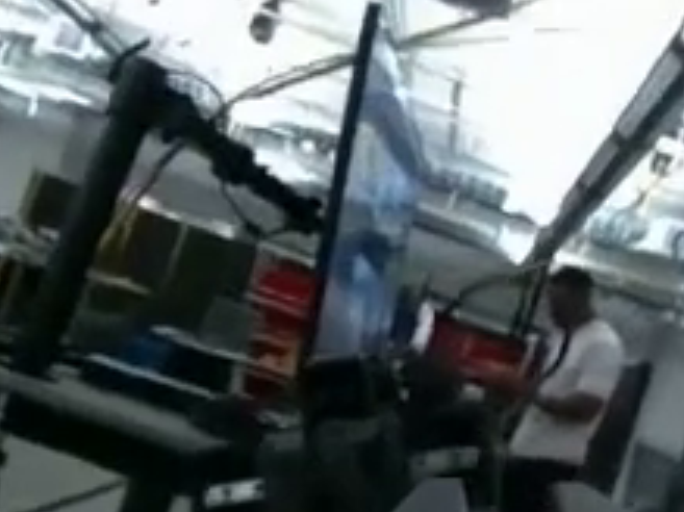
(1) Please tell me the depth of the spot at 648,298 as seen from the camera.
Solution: Roughly 4.94 m.
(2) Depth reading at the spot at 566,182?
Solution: Roughly 4.70 m.
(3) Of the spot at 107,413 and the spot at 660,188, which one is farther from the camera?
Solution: The spot at 660,188.
